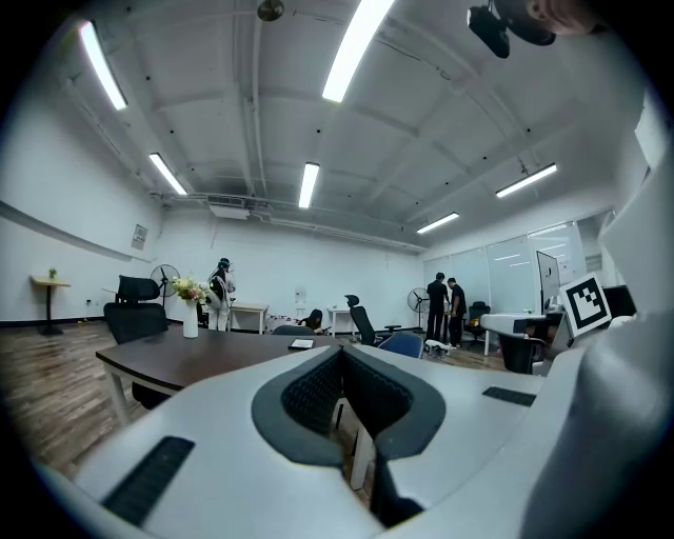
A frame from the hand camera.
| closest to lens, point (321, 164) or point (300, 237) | point (321, 164) |
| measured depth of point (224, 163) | 234 cm |
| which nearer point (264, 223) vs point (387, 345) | point (387, 345) |
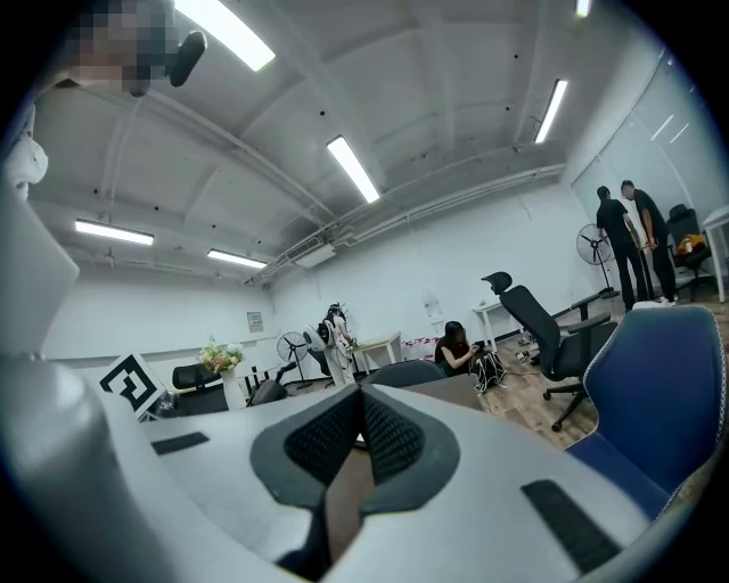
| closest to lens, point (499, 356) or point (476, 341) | point (499, 356) |
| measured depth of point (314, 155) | 204 cm |
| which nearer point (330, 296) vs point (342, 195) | point (342, 195) |
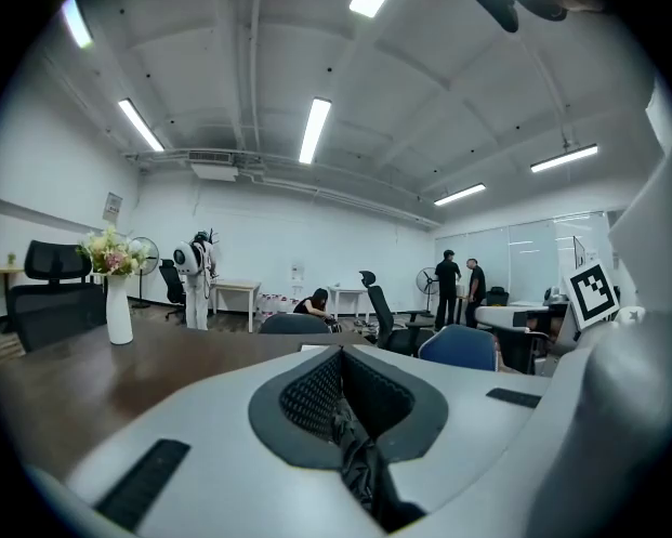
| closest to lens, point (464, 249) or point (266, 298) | point (266, 298) |
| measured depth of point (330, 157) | 316 cm |
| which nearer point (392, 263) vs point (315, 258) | point (315, 258) |
